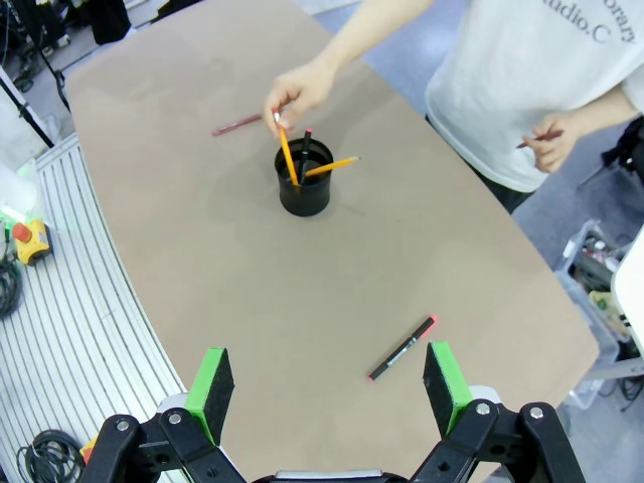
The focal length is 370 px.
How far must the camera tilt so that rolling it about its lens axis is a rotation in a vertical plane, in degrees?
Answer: 69 degrees
